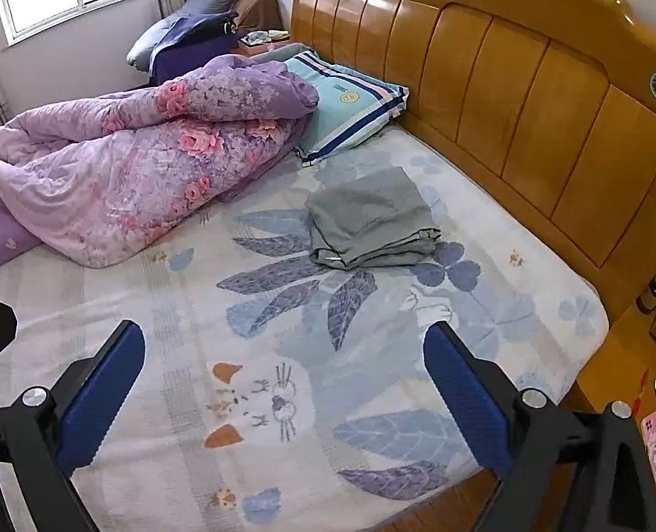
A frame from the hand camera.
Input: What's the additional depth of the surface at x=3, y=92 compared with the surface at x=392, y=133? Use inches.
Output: 28.3 in
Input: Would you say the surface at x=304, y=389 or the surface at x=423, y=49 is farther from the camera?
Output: the surface at x=423, y=49
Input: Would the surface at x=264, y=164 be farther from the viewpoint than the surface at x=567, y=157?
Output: yes
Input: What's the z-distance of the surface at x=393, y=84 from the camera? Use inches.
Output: 40.4 in
